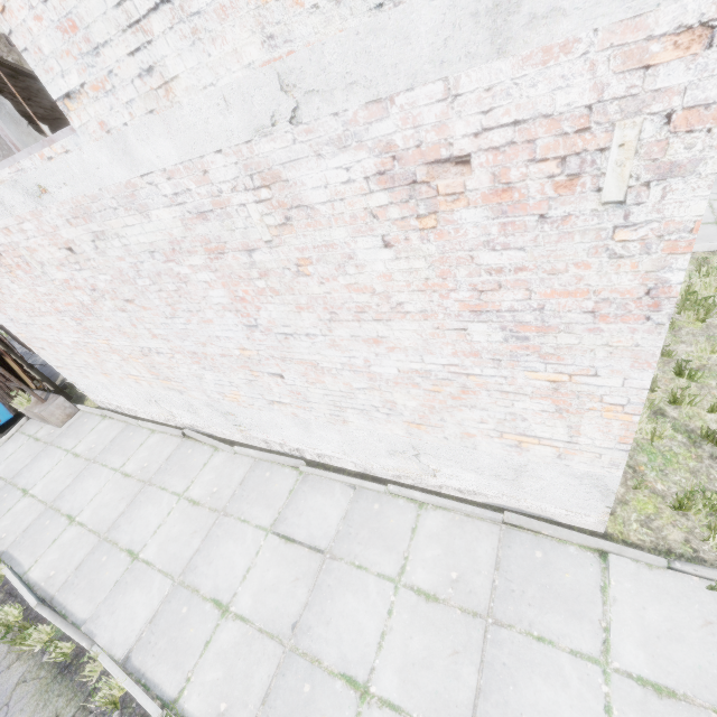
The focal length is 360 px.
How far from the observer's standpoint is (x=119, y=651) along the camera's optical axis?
14.8 ft

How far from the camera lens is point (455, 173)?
1.97 metres

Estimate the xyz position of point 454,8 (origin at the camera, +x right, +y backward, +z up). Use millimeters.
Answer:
(406, -1519, 1483)

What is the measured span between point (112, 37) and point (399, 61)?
1.85 meters

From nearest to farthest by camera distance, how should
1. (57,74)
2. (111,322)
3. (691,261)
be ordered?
(57,74) < (111,322) < (691,261)

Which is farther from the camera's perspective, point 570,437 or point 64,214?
point 64,214

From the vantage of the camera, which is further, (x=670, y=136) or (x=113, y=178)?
(x=113, y=178)

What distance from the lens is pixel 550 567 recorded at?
384 centimetres

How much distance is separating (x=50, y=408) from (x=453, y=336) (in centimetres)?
1021

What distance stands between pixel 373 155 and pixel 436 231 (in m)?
0.58

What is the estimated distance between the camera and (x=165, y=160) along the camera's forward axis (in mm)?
2707

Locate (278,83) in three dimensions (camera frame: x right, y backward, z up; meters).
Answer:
(-0.45, -2.00, 1.54)

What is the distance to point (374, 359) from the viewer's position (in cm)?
338

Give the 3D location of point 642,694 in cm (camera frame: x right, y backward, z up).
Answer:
(239, -301, -282)

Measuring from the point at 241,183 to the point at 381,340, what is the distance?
1.62 meters

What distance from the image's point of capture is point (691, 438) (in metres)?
4.34

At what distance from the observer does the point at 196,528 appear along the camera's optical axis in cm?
556

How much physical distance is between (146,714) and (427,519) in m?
3.80

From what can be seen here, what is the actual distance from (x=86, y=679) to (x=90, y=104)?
6112 mm

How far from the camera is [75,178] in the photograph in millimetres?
3260

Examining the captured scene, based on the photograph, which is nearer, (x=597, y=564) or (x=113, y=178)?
(x=113, y=178)

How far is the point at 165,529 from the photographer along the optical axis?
5727mm

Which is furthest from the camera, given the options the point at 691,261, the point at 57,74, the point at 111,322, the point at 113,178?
the point at 691,261
